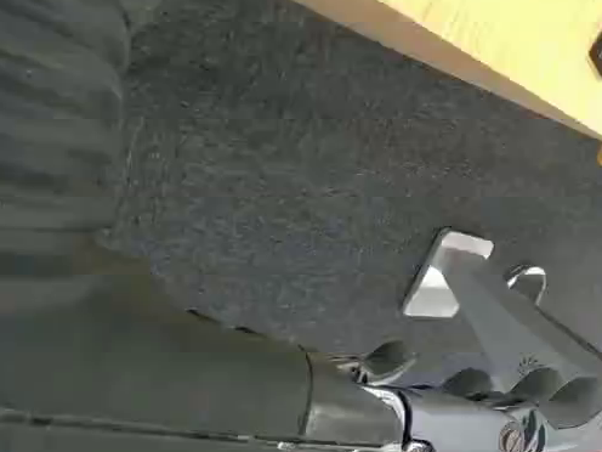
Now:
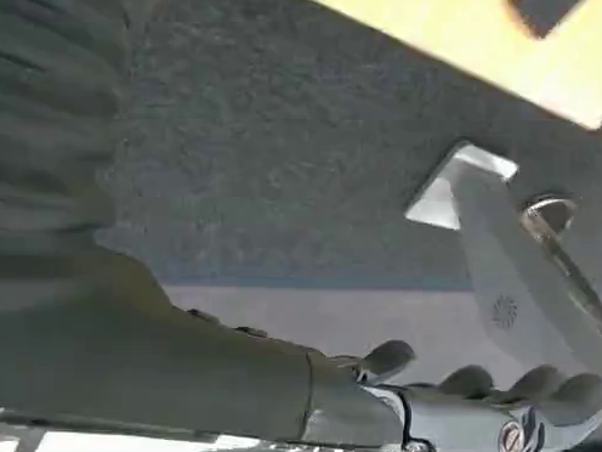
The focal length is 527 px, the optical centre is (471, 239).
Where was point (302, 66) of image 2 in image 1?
[303, 184]
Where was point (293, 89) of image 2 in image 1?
[296, 207]
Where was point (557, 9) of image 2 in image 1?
out of view
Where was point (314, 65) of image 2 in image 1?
[313, 181]
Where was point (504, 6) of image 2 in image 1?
[587, 59]
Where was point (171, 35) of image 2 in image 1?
[189, 176]
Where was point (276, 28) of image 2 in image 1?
[279, 154]
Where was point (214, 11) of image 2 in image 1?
[226, 147]
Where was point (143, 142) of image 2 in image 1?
[162, 286]
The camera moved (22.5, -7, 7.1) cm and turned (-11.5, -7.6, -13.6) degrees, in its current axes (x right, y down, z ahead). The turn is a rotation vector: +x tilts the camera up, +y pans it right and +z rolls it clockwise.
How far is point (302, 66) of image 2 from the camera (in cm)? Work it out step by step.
Same point in image 1: (303, 184)
Lens distortion: small
Without the rotation = (303, 184) rotated by (11.5, 7.6, 13.6) degrees = (401, 46)
Parallax in x = 401 - 302 = 99 px
Pixels from centre = 401 - 471 = -70 px
Depth = (focal length * move right - pixels from centre * move ahead) / parallax = (527 * 22.5 - (-70) * 7.1) / 99 = (11857.5 - (-497)) / 99 = 12354.5 / 99 = 124.8 cm
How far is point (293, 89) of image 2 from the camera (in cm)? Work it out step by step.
Same point in image 1: (296, 207)
Lens distortion: small
Without the rotation = (296, 207) rotated by (11.5, 7.6, 13.6) degrees = (390, 69)
Parallax in x = 390 - 293 = 97 px
Pixels from centre = 390 - 471 = -81 px
Depth = (focal length * move right - pixels from centre * move ahead) / parallax = (527 * 22.5 - (-81) * 7.1) / 97 = (11857.5 - (-575.1)) / 97 = 12432.6 / 97 = 128.2 cm
